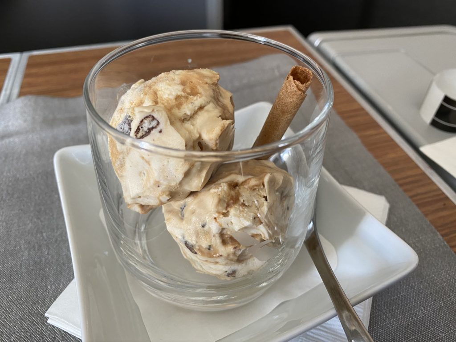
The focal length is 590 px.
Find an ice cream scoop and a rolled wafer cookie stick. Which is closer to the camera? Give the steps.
Ice cream scoop: at (172, 128), depth ≈ 18.2 cm
Rolled wafer cookie stick: at (285, 105), depth ≈ 20.9 cm
Compare the depths: 18.2 < 20.9
Closer to the camera: ice cream scoop
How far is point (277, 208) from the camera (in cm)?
19.4
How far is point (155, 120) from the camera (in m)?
0.181
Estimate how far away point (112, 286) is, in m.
0.212
